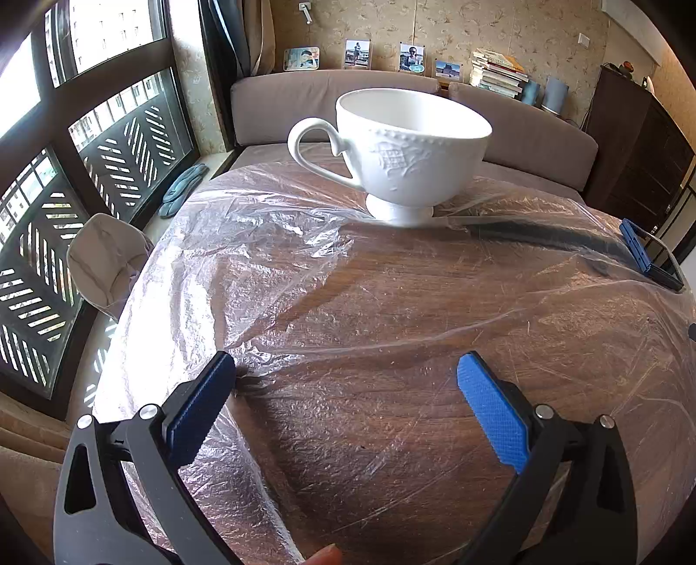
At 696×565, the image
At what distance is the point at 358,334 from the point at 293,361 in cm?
3.1

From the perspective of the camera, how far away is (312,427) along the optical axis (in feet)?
0.311

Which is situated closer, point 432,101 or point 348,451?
point 348,451

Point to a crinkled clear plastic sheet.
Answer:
[305, 261]

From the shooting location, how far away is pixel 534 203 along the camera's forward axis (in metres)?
0.181

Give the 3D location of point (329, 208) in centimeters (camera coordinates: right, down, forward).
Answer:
(-0.9, -4.8, 16.8)

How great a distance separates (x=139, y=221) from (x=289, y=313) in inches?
44.53

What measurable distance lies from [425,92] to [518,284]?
1118mm

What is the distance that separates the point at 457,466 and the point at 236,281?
139mm

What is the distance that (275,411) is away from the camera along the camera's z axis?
98 millimetres

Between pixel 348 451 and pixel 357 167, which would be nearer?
pixel 348 451

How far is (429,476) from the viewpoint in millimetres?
82

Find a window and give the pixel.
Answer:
[87,174]

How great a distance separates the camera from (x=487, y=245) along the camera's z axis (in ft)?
0.497

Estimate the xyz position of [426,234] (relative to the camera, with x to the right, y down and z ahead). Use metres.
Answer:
(0.050, -0.030, 0.156)

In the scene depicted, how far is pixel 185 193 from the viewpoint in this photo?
0.937 metres

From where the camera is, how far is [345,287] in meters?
0.133

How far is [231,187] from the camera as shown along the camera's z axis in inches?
7.35

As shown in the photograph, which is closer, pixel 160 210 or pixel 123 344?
pixel 123 344

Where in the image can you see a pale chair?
(105,261)

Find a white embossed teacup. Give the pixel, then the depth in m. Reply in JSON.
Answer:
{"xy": [409, 148], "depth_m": 0.097}
